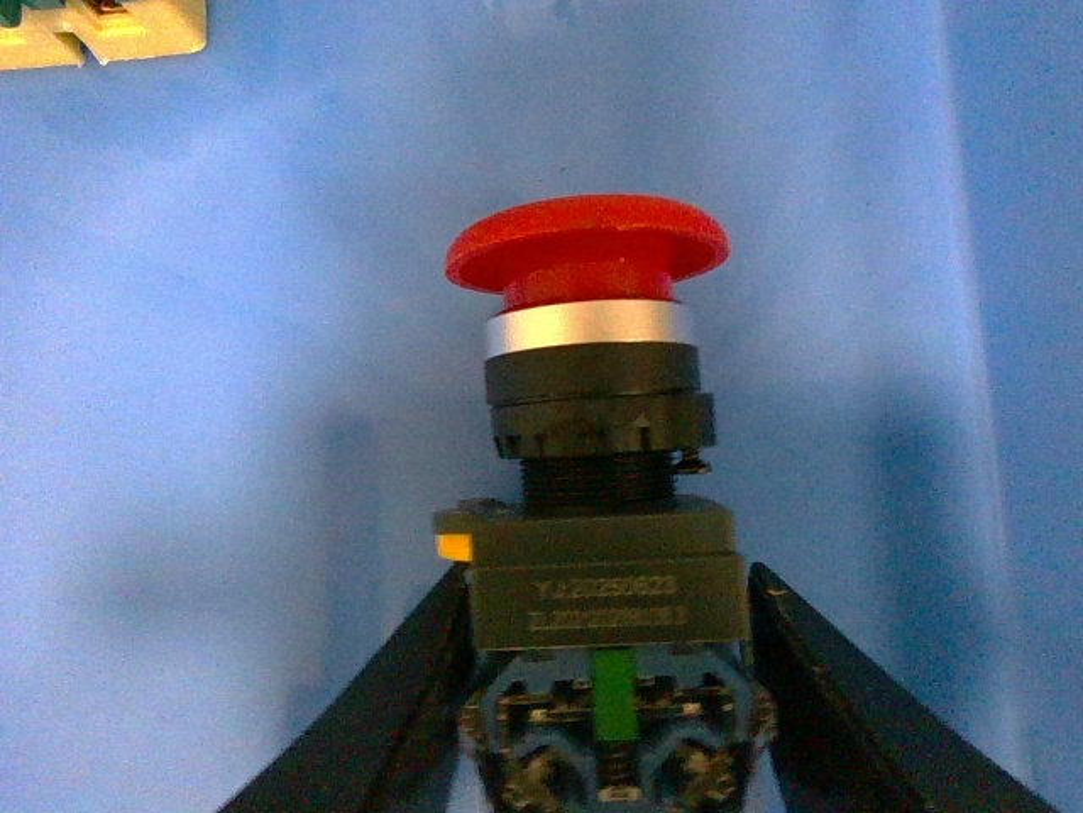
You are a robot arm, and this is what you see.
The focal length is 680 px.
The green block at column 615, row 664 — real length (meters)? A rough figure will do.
0.01 m

